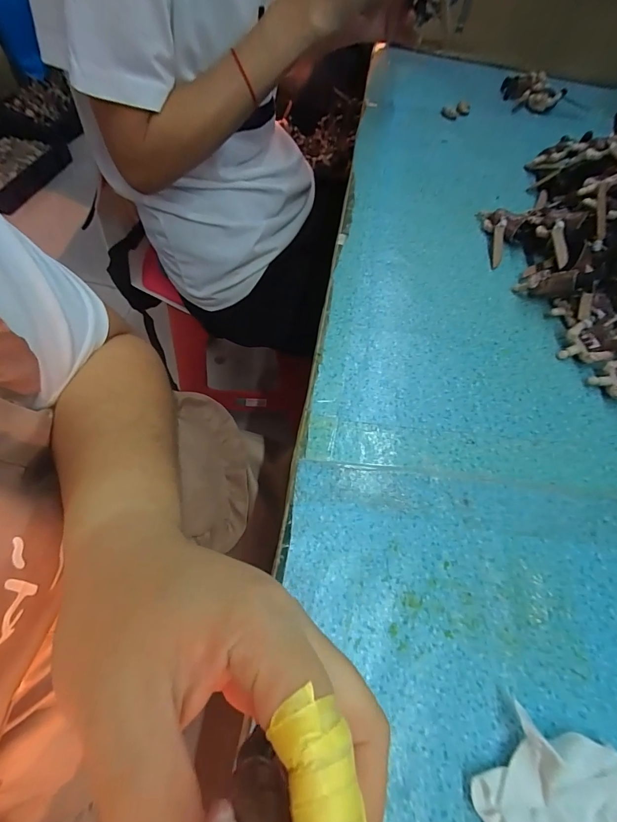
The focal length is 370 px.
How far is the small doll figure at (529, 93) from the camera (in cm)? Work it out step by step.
Edge pixels: (500, 86), (565, 96)
Real size ≈ 9.0 cm
Size in the image = sqrt((565 - 500)^2 + (96 - 86)^2) = 66 px
Distance = focal length * real size / size in the image = 370 * 9.0 / 66 = 50.5 cm
